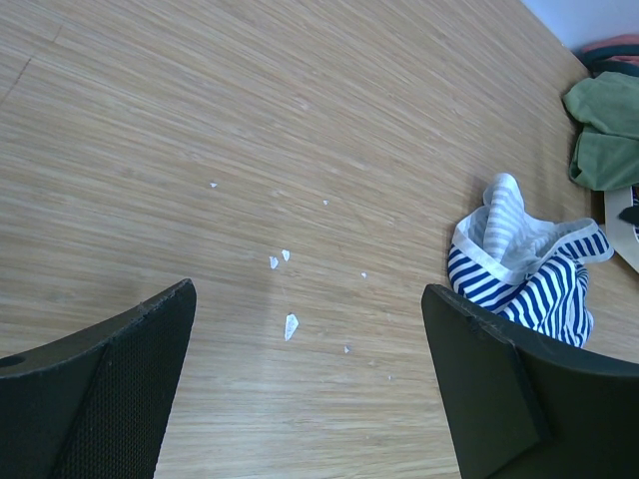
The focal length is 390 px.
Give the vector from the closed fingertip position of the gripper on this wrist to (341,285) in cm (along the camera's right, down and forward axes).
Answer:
(1.8, 1.2, 12.3)

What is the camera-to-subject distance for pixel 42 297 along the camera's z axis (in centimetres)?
17.5

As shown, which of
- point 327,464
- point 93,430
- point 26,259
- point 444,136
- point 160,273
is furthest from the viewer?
point 444,136

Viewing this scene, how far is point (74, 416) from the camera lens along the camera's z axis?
0.073m

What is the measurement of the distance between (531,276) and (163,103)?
313mm

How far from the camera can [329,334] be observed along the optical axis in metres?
0.260

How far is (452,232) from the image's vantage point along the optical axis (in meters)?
0.355

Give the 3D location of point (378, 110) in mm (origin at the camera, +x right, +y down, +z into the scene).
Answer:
(49, -110, 327)

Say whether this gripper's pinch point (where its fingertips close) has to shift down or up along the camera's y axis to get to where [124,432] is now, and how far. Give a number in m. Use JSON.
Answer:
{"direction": "down", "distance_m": 0.027}

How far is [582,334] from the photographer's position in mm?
390

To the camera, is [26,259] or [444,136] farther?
[444,136]

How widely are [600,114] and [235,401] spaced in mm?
597

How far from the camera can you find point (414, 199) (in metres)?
0.332

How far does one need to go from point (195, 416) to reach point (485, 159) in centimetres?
36.1

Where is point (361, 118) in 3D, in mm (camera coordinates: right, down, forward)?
(33, -99, 313)

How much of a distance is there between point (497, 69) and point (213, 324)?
438 millimetres

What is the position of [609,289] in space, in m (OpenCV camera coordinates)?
(0.393, 0.065, 0.527)

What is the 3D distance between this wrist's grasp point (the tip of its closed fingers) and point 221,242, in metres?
0.098

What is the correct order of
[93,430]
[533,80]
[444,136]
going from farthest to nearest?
[533,80] > [444,136] > [93,430]

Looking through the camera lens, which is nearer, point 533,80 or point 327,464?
point 327,464

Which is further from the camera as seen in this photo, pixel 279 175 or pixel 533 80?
pixel 533 80

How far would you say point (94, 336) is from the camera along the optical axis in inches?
3.59

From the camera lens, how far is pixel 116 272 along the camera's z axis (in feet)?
0.637

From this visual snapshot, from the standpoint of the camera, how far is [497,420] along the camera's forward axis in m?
0.090

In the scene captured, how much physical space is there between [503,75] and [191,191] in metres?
0.414

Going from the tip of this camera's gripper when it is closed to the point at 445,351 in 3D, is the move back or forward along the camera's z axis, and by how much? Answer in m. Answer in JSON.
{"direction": "back", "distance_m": 0.025}

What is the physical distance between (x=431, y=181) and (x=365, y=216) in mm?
91
